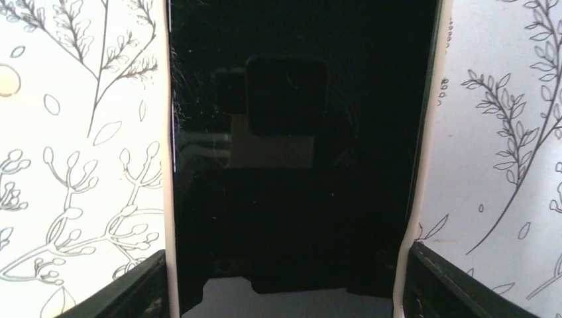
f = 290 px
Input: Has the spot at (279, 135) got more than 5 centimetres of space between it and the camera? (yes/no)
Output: Yes.
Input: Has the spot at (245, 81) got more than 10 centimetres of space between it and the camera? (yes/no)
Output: No.
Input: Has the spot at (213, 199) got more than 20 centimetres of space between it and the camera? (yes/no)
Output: No.
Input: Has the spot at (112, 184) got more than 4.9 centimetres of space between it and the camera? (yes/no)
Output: Yes.
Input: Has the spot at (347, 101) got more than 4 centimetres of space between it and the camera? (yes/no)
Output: Yes.
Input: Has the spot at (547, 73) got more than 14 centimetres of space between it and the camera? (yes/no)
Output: No.
